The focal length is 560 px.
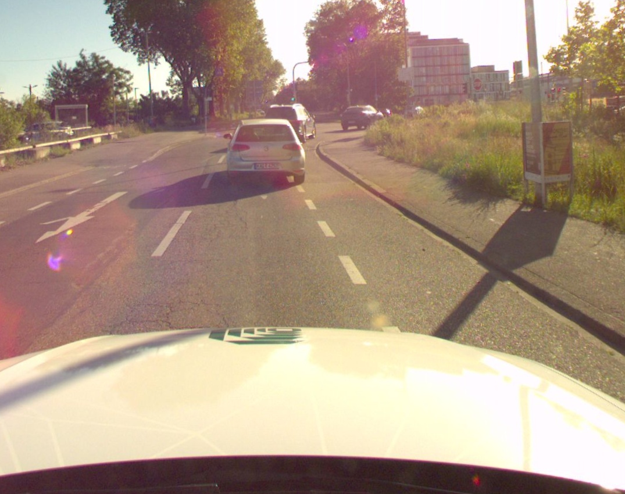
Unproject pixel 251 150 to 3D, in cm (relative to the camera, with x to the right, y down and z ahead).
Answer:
(-132, -198, 1169)

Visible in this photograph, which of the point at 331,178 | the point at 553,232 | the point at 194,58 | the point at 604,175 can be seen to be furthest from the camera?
the point at 194,58

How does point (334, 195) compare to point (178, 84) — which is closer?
point (334, 195)

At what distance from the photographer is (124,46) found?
68586mm

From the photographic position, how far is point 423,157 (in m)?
15.9

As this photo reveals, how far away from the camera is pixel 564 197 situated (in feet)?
28.7

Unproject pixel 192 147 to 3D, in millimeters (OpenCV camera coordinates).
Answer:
(-5790, -4589, 26143)

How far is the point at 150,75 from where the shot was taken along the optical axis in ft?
153

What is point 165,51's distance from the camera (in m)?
65.5

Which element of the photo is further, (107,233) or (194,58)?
(194,58)

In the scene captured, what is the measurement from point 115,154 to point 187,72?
5107 cm

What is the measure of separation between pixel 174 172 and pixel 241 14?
171 feet

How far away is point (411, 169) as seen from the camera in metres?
13.9

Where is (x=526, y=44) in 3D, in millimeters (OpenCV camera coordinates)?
(3209, -3016, 8483)

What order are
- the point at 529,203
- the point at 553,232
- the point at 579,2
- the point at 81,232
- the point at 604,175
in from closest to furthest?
the point at 553,232, the point at 81,232, the point at 529,203, the point at 604,175, the point at 579,2

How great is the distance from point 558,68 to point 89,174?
84.4 ft

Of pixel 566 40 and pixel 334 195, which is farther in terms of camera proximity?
pixel 566 40

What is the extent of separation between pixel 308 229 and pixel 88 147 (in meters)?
21.7

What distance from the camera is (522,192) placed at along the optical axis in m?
9.51

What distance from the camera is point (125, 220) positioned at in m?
8.43

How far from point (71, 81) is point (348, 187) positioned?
122 ft

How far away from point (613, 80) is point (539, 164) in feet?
55.5

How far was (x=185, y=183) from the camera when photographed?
41.7ft
